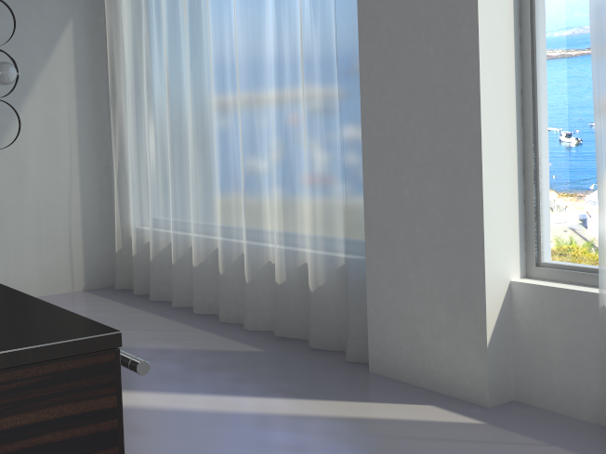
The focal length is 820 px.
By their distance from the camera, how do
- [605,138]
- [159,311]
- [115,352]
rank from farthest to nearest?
[159,311] > [605,138] > [115,352]

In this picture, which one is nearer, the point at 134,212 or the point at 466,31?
the point at 466,31

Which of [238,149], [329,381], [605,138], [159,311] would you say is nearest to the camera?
[605,138]

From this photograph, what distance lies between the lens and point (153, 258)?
5924 mm

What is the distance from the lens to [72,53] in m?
6.43

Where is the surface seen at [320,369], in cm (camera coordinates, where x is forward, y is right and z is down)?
(405, 8, 69)

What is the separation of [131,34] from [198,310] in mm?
2114

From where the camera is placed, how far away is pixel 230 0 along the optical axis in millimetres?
4923

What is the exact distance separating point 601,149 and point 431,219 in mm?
824

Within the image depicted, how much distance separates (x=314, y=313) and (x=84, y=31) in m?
3.42

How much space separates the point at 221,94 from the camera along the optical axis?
16.4 feet

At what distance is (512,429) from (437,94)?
1.37 metres

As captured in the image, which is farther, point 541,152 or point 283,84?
point 283,84

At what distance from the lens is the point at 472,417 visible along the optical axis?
3263mm

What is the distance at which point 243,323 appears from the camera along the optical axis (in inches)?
200

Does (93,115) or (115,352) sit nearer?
(115,352)

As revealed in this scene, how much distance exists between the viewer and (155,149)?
5.82 meters

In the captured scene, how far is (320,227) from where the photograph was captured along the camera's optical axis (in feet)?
14.1

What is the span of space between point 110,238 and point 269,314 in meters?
2.36

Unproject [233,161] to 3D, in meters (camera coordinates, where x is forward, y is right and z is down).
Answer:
(5.01, -0.42, -0.40)

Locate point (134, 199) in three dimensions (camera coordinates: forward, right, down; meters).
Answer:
(6.12, -1.25, -0.21)

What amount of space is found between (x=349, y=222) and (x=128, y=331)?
69.1 inches

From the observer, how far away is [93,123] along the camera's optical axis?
6.57 m
